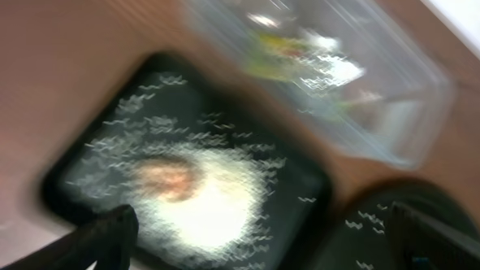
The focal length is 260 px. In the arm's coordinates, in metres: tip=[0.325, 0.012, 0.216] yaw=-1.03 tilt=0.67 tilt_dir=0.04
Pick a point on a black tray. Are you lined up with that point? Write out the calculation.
Black tray: pixel (168, 93)
Going straight down, the gripper lands at: (191, 175)
Offset right in the picture ≈ -0.029 m
Offset up in the picture ≈ 0.092 m
Picture right, in the arm's axes = (cos(yaw), sin(yaw)) = (cos(-1.03), sin(-1.03)) = (0.515, -0.857)
Picture up, in the arm's axes = (-sin(yaw), cos(yaw)) = (0.857, 0.515)
Move = offset right * picture right + offset up * picture up = -0.029 * (0.515, -0.857) + 0.092 * (0.857, 0.515) = (0.064, 0.072) m
New position = tip + move = (0.325, 0.012) + (0.064, 0.072) = (0.389, 0.084) m
Length of the move = sqrt(0.064^2 + 0.072^2) = 0.096 m
Lined up (within 0.02 m)? 0.096 >= 0.02, so no
